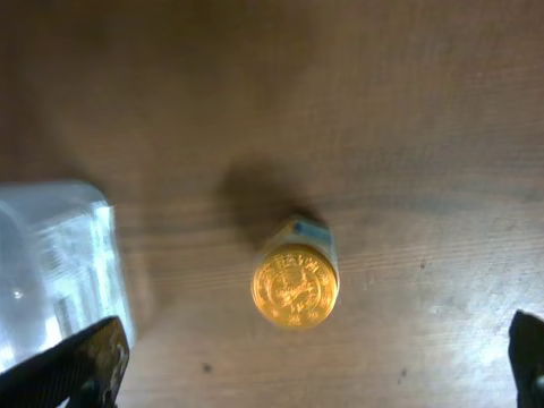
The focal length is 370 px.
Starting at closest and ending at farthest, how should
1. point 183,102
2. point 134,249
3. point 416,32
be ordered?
point 416,32 < point 183,102 < point 134,249

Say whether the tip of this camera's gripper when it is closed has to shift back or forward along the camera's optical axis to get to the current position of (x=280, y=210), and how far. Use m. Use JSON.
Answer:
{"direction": "forward", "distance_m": 0.120}

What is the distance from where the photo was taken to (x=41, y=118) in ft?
0.739

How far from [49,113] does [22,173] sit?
0.041 meters

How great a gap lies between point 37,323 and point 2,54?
0.158 m

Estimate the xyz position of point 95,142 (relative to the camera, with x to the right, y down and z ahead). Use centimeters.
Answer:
(-10.2, -3.6, 22.3)

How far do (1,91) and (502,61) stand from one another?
0.916ft

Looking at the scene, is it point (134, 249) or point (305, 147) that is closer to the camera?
point (305, 147)

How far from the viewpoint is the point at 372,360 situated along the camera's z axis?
0.745ft

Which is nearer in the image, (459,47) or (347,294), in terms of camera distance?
(459,47)

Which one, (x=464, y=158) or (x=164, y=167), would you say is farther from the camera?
(x=164, y=167)

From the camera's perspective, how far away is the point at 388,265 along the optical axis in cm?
21.2

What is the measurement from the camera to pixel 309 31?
19.1 cm

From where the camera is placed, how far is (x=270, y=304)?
0.553ft

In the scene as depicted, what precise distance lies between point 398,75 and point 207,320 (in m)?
0.185

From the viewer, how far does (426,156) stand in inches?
7.68

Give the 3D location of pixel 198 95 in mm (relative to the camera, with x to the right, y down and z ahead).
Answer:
(-40, -60, 208)

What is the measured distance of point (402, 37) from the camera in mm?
185

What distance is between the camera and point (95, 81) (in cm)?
21.5

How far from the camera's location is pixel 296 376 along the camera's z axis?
0.781 ft

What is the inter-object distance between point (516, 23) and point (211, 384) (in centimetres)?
27.8

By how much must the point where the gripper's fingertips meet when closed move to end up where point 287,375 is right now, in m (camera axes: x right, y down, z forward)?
(0.002, 0.077, 0.144)

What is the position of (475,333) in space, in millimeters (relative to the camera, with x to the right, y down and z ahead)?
(124, 79, 213)

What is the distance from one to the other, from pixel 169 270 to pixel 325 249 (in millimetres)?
109

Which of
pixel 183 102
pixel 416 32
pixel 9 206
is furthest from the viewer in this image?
pixel 183 102

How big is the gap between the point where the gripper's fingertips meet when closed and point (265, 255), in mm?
82

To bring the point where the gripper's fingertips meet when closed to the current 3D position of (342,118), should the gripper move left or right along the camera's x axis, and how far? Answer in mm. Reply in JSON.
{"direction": "right", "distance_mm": 31}
